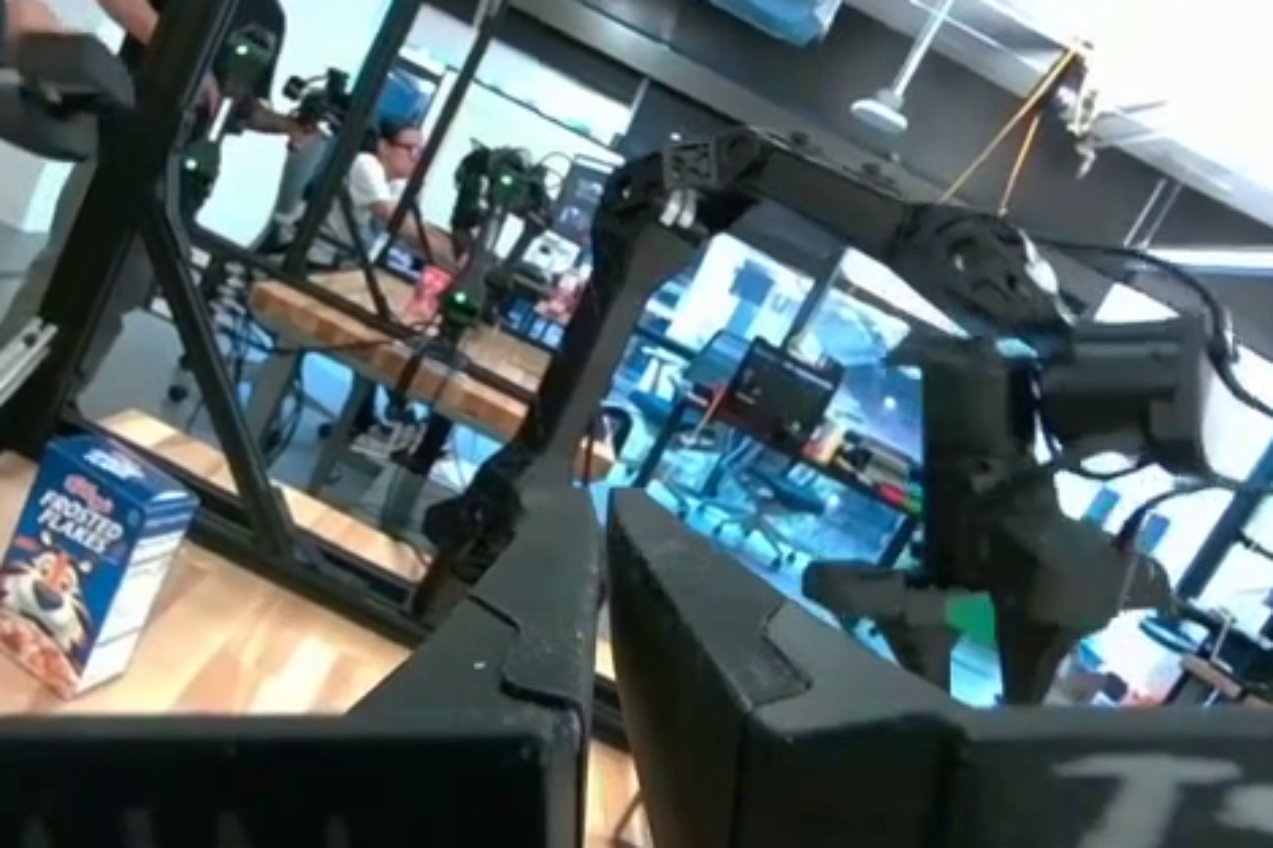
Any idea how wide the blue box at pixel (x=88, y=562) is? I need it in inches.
3.3
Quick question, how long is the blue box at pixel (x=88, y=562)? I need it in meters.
0.132
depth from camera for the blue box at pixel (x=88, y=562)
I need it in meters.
0.462
